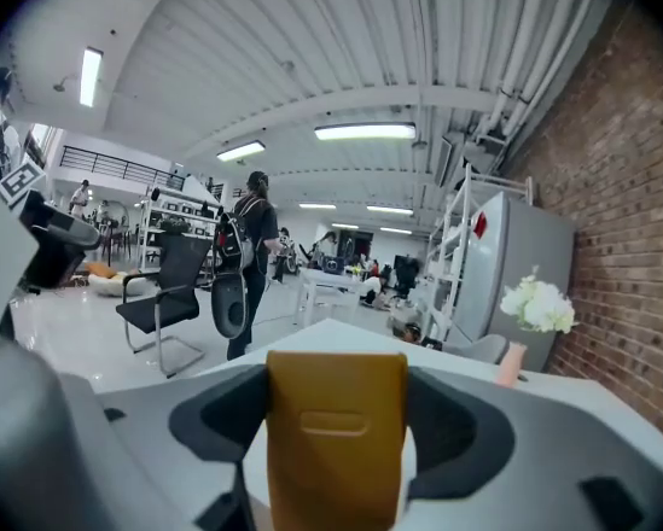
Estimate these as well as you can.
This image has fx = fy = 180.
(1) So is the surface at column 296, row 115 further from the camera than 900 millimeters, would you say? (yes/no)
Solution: Yes
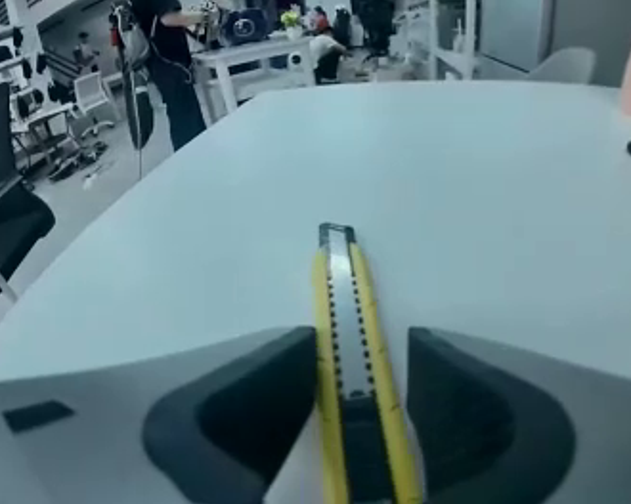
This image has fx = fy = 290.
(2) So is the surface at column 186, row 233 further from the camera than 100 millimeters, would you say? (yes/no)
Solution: Yes
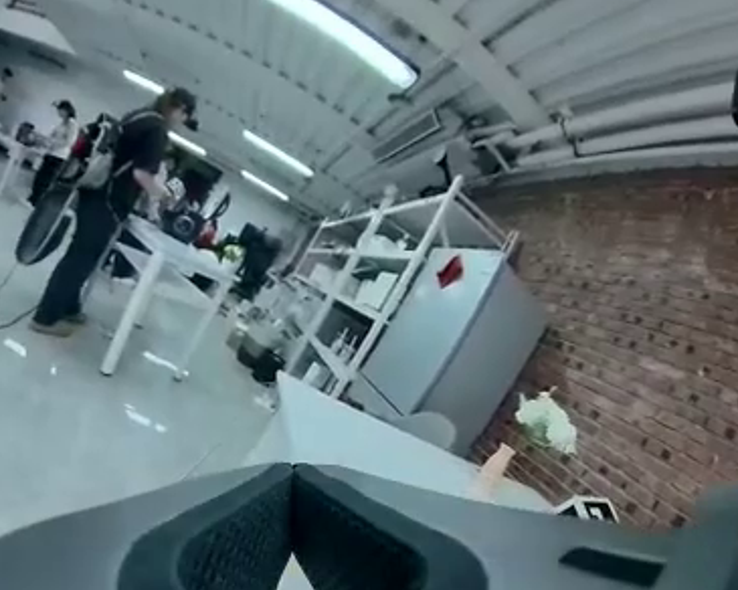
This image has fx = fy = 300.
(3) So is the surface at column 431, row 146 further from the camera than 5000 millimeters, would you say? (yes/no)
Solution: No
